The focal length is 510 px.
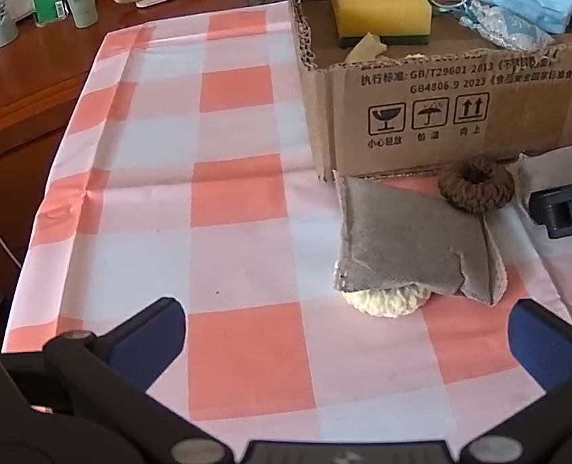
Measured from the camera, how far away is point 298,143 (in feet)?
1.043

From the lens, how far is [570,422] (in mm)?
61

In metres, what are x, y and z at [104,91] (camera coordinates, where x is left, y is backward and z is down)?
(0.150, -0.384, -0.111)

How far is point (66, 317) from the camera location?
24.0cm

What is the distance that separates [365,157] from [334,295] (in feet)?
0.266

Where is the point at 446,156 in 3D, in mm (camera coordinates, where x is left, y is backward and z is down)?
(-92, -278, -43)

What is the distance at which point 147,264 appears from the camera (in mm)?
263

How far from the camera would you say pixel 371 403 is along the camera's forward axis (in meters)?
0.202

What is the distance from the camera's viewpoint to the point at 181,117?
0.348m

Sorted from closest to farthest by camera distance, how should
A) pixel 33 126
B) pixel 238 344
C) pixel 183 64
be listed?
1. pixel 238 344
2. pixel 183 64
3. pixel 33 126

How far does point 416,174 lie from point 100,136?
0.215m

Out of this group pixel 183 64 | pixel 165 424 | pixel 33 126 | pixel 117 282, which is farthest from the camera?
pixel 33 126

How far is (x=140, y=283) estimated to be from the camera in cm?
25.5

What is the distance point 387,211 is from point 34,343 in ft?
0.620

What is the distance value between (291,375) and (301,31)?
0.176 meters

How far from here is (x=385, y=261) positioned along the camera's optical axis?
217 millimetres

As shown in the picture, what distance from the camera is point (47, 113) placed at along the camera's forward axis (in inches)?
20.54

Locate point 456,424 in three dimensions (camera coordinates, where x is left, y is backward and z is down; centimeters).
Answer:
(-6.8, -19.0, 8.1)

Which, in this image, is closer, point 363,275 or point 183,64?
point 363,275

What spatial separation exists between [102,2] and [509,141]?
64.0 cm

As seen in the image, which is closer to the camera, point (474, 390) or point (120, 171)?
point (474, 390)

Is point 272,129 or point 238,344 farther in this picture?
point 272,129

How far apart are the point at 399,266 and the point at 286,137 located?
14.1 cm
